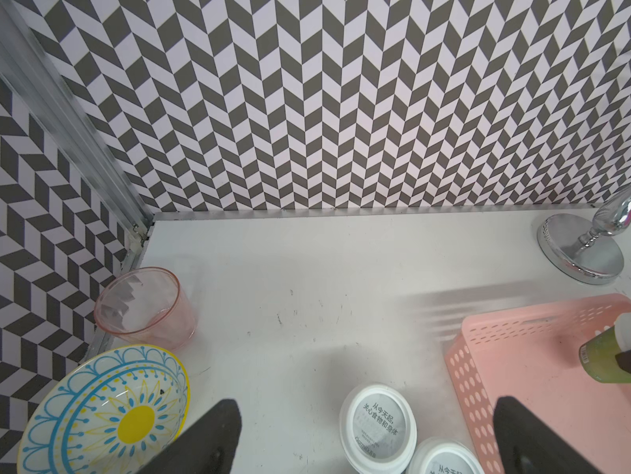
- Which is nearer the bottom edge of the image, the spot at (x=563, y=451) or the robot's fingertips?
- the spot at (x=563, y=451)
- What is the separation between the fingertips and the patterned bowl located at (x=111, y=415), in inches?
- ~12.3 inches
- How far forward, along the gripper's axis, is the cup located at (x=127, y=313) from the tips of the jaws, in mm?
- ~179 millimetres
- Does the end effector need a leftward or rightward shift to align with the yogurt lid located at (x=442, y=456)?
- right
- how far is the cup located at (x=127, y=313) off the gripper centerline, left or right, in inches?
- left by 10.1 inches
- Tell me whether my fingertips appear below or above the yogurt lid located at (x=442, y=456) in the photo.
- above
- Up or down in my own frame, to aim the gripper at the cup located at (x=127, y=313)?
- down
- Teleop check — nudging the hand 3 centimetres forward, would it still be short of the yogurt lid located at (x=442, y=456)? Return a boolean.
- true
